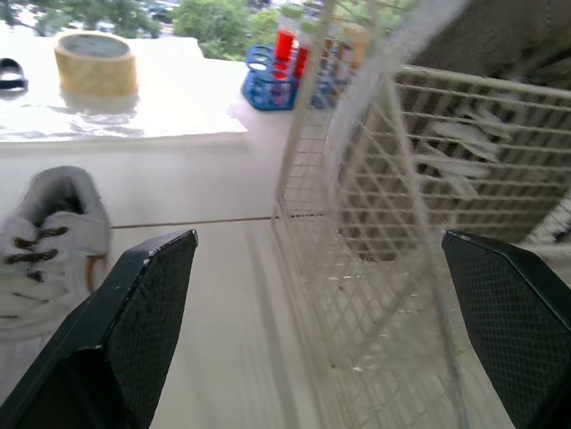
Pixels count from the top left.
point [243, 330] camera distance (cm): 26
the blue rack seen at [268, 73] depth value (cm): 52
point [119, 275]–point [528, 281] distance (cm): 8
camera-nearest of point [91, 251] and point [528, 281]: point [528, 281]
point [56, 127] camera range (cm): 39
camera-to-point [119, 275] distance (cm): 7
